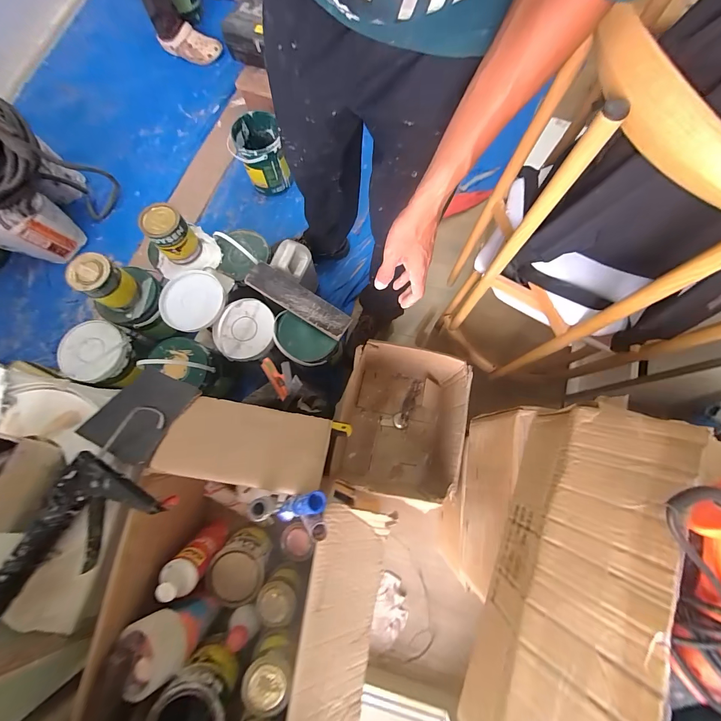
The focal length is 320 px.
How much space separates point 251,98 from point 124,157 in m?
0.58

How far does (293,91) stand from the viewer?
0.53m

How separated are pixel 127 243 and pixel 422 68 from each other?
1.27 metres

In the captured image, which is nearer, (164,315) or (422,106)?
(422,106)

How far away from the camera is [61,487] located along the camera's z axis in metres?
0.48

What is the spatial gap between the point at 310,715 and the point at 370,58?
0.90m

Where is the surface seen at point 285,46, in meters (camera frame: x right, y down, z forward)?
(-0.112, -0.471, 0.485)

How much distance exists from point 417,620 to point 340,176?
1204 millimetres

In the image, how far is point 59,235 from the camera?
1.17 m

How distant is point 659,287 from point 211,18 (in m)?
2.13

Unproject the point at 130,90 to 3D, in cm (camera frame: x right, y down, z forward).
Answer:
(-112.2, -132.2, 158.2)

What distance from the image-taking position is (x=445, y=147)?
0.36 metres

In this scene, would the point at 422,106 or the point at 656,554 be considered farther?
the point at 422,106

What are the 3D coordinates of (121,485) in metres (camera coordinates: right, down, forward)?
(-0.354, 0.185, 0.478)

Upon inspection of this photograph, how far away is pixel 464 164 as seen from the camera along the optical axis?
0.35 m

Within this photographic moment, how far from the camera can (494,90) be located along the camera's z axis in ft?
1.04

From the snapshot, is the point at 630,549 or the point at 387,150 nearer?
the point at 630,549

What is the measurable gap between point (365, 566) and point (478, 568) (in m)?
0.23

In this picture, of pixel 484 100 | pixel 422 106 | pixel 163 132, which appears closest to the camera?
pixel 484 100

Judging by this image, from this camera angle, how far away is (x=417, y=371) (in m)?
1.03

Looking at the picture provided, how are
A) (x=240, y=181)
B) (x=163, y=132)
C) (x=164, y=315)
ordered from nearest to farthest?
(x=164, y=315) < (x=240, y=181) < (x=163, y=132)

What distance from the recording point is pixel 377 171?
1.818 feet

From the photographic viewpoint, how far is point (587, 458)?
1.209ft
